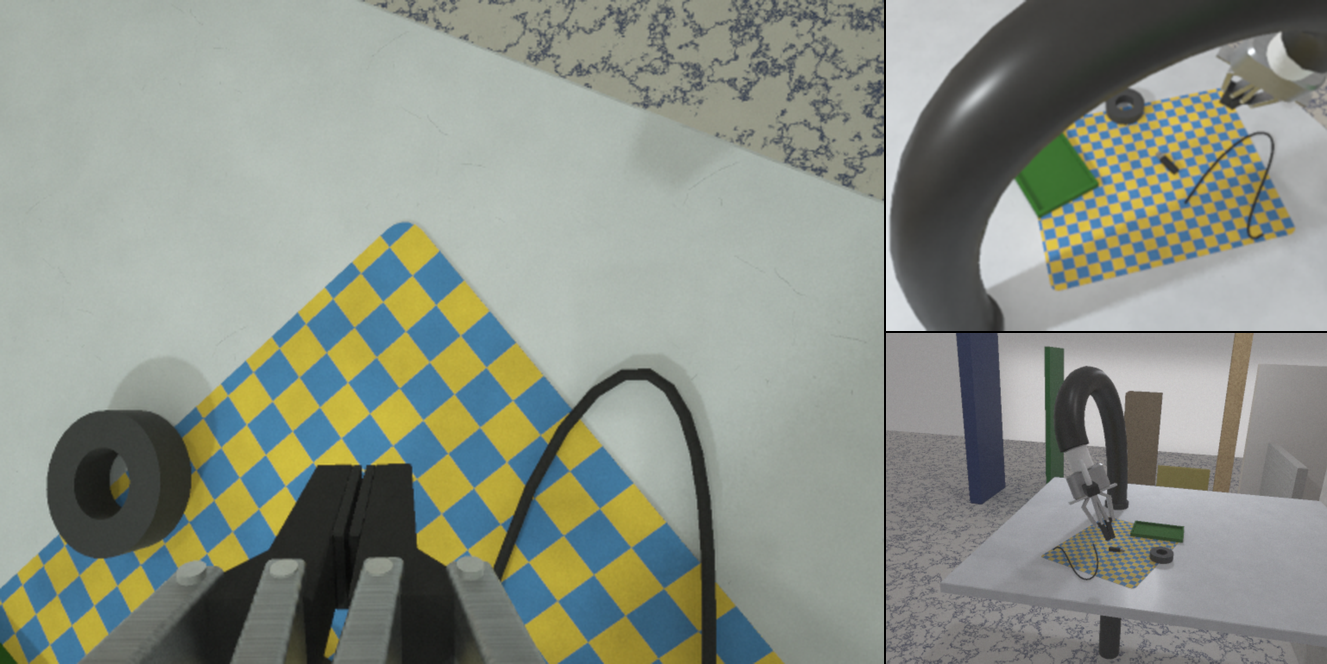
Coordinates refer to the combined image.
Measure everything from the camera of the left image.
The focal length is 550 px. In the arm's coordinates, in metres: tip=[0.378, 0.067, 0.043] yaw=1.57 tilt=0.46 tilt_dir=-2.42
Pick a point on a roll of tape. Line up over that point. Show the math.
Roll of tape: pixel (91, 491)
Spot straight below the gripper: (455, 464)
Error right in the image: about -0.175 m
Error up in the image: about -0.014 m
Image right, in the arm's axes = (cos(yaw), sin(yaw)) = (cos(1.57), sin(1.57)) = (0.001, 1.000)
Image up, in the arm's axes = (-sin(yaw), cos(yaw)) = (-1.000, 0.001)
Move = error right * image right + error up * image up = -0.175 * (0.001, 1.000) + (-0.014) * (-1.000, 0.001) = (0.014, -0.175) m
Target = tip + move = (0.378, 0.067) + (0.014, -0.175) = (0.392, -0.108) m
Length of the move = sqrt(0.014^2 + (-0.175)^2) = 0.176 m
Lined up already (within 0.02 m)? 0.176 >= 0.02, so no
